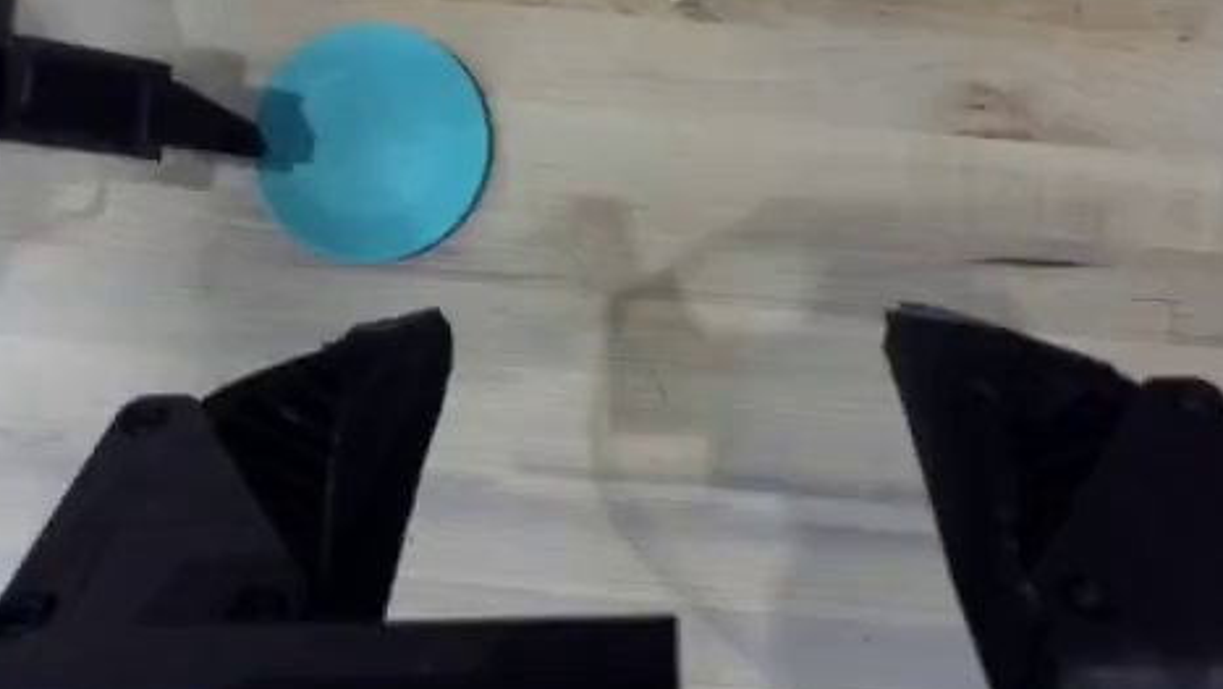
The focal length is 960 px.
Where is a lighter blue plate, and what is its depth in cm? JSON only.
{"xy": [373, 108], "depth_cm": 46.3}
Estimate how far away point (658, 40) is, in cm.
46.5
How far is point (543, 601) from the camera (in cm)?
46.3
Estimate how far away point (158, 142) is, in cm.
36.5
